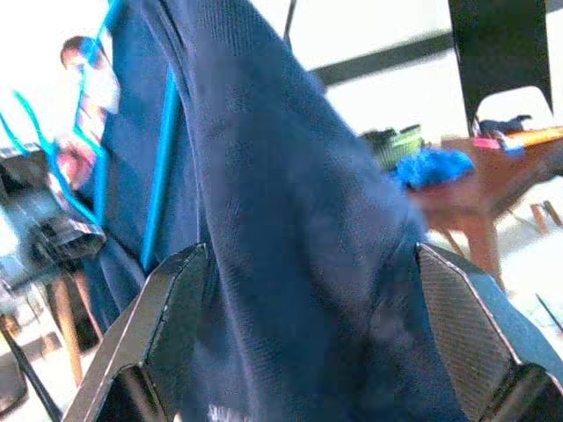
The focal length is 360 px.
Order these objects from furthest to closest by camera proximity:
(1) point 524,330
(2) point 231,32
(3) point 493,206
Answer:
(3) point 493,206 → (2) point 231,32 → (1) point 524,330

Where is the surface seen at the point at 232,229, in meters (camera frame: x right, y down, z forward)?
(-0.015, 0.007, 0.105)

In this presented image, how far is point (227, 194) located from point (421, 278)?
0.198ft

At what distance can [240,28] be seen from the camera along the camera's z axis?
9.7cm

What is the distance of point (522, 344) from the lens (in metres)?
0.066

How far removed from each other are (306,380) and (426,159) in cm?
93.5

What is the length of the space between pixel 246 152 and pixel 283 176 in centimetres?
1.3

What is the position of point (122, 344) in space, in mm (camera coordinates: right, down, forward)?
(-31, 27, 68)

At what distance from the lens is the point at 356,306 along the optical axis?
110 mm

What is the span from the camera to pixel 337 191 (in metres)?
0.114

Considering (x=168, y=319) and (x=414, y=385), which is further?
(x=414, y=385)

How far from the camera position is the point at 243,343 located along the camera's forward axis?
4.26 inches

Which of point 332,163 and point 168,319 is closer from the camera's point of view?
point 168,319

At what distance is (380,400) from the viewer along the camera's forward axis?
112 mm

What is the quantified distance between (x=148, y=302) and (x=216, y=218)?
35 millimetres

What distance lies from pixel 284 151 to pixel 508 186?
3.117 feet

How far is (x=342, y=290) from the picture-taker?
11.0 cm

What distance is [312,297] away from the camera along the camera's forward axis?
11.3 centimetres

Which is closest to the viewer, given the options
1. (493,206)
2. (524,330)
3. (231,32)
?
(524,330)

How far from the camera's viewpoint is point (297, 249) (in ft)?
0.362

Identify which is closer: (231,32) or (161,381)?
(161,381)

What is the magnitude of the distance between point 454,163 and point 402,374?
0.950 meters

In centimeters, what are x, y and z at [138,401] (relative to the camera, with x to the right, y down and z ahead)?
(-2.8, 3.8, 6.8)
